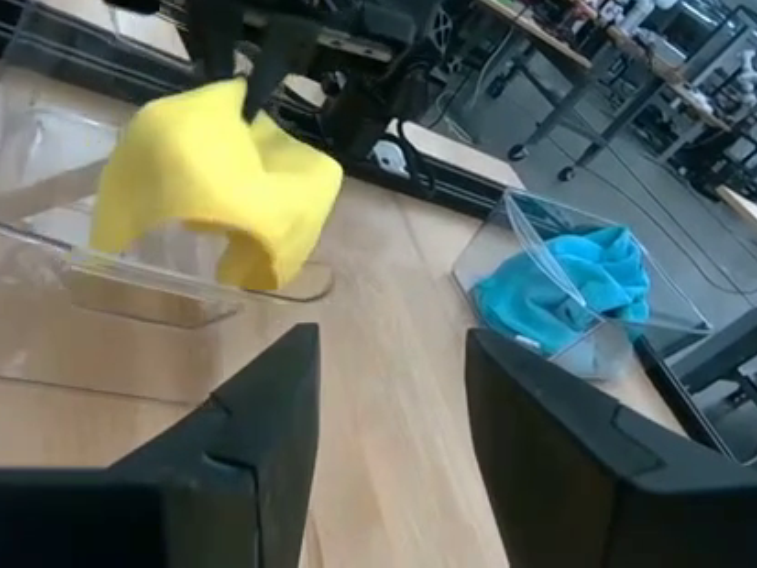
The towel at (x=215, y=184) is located 6.1 inches from the end effector's fingertips.
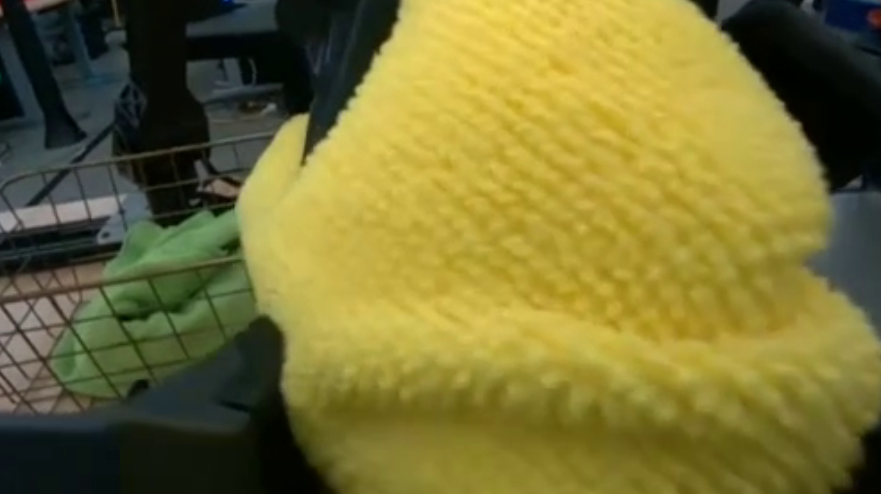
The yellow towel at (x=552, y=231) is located 2.0 inches from the end effector's fingertips.
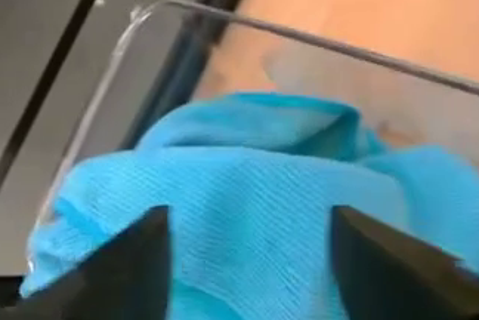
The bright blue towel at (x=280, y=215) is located 0.9 inches from the end effector's fingertips.
